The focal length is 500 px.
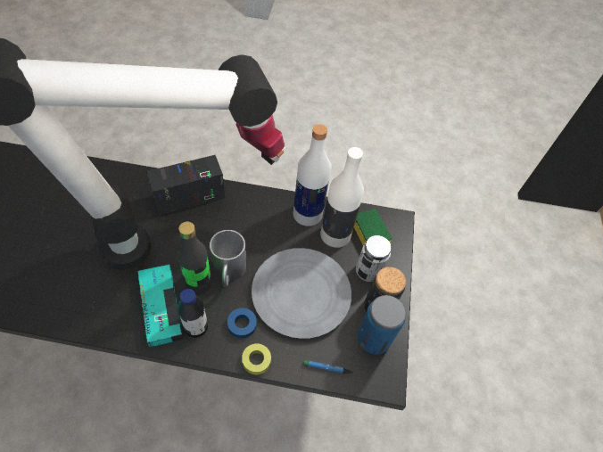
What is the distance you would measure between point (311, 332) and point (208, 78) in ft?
1.86

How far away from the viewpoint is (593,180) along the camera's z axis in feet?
6.55

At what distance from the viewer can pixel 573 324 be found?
1.84 metres

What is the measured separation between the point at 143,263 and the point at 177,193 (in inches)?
7.33

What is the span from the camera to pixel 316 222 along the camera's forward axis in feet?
4.12

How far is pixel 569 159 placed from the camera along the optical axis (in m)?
1.92

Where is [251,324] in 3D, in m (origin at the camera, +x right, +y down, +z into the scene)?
(-0.111, 0.215, 1.079)

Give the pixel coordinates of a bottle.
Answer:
(312,180)

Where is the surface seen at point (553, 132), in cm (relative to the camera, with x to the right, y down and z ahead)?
(118.4, -44.0, 239.9)

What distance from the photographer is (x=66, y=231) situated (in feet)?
3.93

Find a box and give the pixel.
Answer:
(160, 306)

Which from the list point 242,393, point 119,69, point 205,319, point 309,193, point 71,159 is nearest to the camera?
point 119,69

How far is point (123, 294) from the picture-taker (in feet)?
3.66

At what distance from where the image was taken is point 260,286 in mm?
1139

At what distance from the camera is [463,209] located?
2102mm

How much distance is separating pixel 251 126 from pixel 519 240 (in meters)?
1.49

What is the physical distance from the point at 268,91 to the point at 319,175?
27.5 cm

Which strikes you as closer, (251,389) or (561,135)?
(251,389)

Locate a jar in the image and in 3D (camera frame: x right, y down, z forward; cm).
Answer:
(373, 258), at (15.6, 7.1, 109.3)

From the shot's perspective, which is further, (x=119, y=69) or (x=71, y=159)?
(x=71, y=159)
